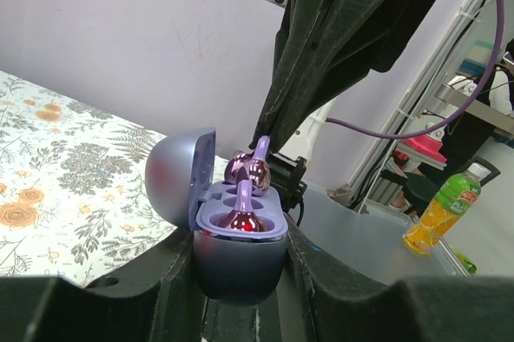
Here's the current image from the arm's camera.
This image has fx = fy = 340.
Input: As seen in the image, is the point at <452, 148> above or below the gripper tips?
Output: above
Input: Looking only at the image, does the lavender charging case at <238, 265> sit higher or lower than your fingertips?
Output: lower
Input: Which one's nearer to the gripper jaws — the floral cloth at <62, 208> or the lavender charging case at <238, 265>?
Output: lavender charging case
